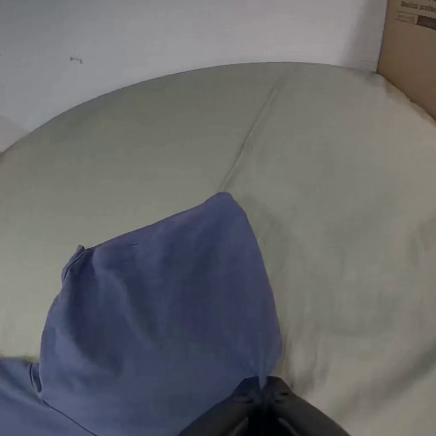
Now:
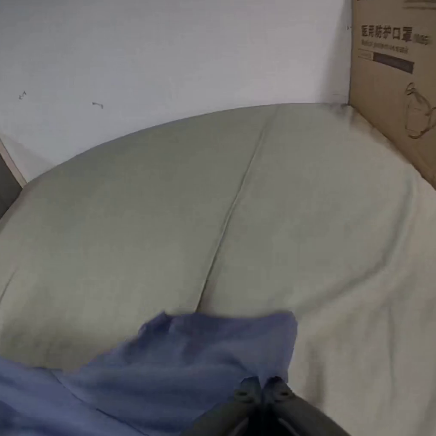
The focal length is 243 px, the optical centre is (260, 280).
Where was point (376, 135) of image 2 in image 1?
[419, 111]
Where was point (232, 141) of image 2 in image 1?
[231, 96]
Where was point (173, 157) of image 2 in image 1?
[151, 115]
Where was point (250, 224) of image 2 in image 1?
[247, 222]
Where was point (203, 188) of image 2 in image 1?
[180, 157]
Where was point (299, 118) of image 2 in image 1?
[321, 79]
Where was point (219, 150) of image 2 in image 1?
[212, 107]
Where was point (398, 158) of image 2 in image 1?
out of view
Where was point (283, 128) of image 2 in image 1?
[301, 86]
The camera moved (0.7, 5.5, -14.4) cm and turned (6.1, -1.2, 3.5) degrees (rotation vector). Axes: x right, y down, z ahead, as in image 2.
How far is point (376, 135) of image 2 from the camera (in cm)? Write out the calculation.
Match in image 1: (419, 111)
Lens distortion: too large to triangulate
Depth by eye ≈ 52.1 cm
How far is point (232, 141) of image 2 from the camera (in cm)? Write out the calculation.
Match in image 1: (231, 96)
Lens distortion: too large to triangulate
Depth by eye ≈ 53.0 cm
